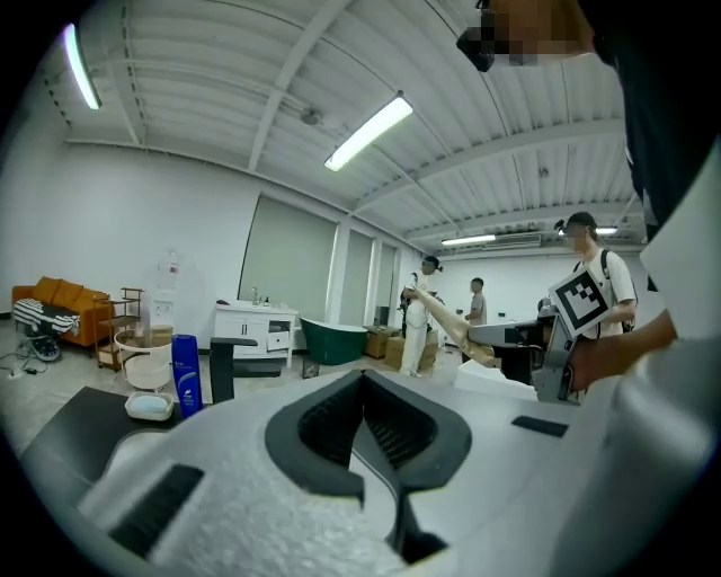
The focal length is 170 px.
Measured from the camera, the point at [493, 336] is 19 centimetres away.
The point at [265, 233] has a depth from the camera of 256 centimetres.
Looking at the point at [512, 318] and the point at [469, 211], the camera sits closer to the point at [469, 211].
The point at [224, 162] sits 177 centimetres from the camera.
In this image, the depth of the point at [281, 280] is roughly 276 centimetres.
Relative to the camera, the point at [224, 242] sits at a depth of 210 centimetres.
